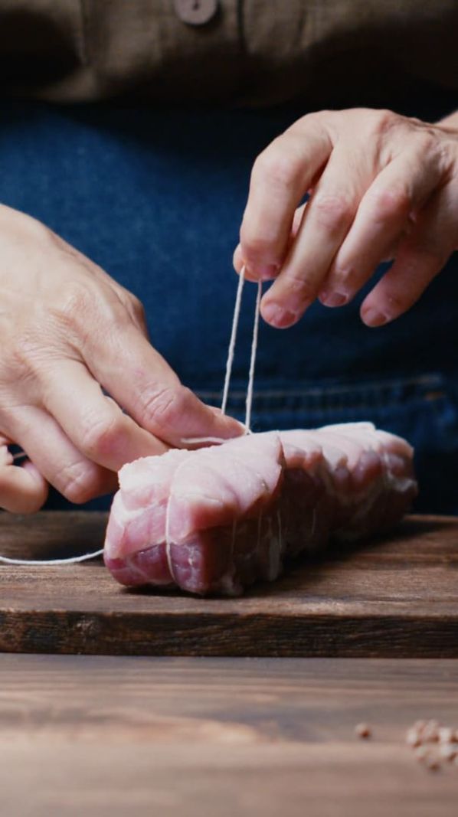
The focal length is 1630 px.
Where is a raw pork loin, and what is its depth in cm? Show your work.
Position in the image: (252, 506)
Edges: (105, 545), (411, 464)
Span in pixels = √((411 - 105)² + (545 - 464)²) = 317 px
Physical span ≈ 16.5 cm
Distance from the camera = focal length × physical span / span in pixels = 1630 × 16.5 / 317 = 84.8 cm
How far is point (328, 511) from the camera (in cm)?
95.4
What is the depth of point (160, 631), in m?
0.783
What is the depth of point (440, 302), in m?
1.165
